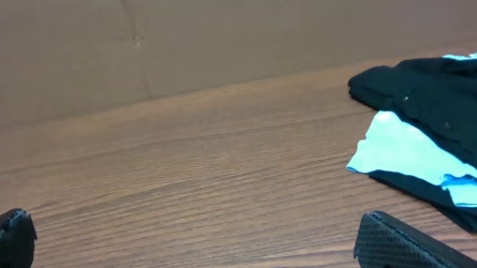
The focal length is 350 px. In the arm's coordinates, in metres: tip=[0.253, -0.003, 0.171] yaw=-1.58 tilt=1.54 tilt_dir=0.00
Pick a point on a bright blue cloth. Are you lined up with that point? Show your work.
Bright blue cloth: at (397, 150)
Going straight down, the gripper lands: below the image
Error right in the image ≈ 0.177 m
Error up in the image ≈ 0.233 m
Image right, in the arm's axes = (cos(yaw), sin(yaw)) = (cos(-1.58), sin(-1.58)) = (-0.009, -1.000)
Image up, in the arm's axes = (-sin(yaw), cos(yaw)) = (1.000, -0.009)
Move = error right · image right + error up · image up = 0.177 · (-0.009, -1.000) + 0.233 · (1.000, -0.009) = (0.231, -0.179) m
New position = tip + move = (0.253, -0.003) + (0.231, -0.179) = (0.484, -0.182) m
Length of the move = √(0.231² + (-0.179)²) = 0.292 m
Lined up (within 0.02 m)? 0.292 ≥ 0.02, so no
